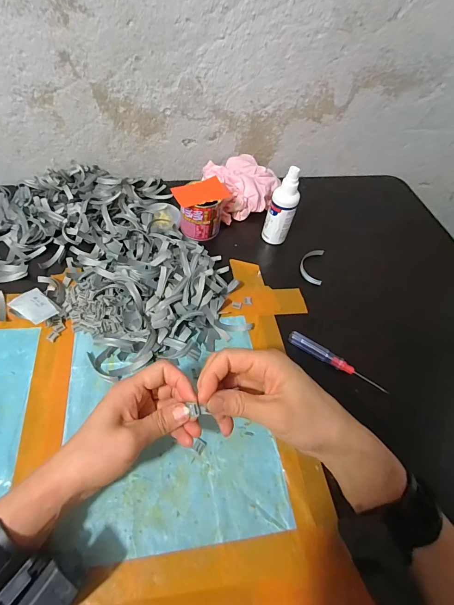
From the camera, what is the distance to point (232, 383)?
32.3cm

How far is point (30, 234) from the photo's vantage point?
472mm

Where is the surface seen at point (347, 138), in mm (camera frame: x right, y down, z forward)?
(219, -311, 612)

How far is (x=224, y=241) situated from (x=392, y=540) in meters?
0.41

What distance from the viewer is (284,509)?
1.120 ft

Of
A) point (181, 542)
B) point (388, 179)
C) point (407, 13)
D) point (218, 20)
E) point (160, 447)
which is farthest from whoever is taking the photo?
point (388, 179)

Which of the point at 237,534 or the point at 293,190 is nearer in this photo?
the point at 237,534

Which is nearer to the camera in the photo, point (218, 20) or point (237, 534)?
point (237, 534)

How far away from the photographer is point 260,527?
328mm

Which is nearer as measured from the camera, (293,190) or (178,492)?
(178,492)

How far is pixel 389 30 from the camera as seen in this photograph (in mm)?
476

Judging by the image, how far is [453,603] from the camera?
290mm

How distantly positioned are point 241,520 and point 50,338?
0.29m

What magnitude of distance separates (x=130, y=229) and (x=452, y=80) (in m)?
0.59

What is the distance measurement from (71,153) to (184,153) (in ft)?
0.66

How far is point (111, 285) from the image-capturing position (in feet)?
1.40

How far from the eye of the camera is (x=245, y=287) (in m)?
0.48

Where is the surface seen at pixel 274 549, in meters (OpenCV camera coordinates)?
(0.038, 0.217, 0.322)

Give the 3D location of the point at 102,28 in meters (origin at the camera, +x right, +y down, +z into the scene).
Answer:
(-0.170, -0.373, 0.393)

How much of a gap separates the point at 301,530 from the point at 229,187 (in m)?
0.46

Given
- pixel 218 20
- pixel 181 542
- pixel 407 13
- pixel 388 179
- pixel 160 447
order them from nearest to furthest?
pixel 181 542 < pixel 160 447 < pixel 218 20 < pixel 407 13 < pixel 388 179

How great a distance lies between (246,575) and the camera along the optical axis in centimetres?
30.7

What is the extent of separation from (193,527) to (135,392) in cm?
13.8
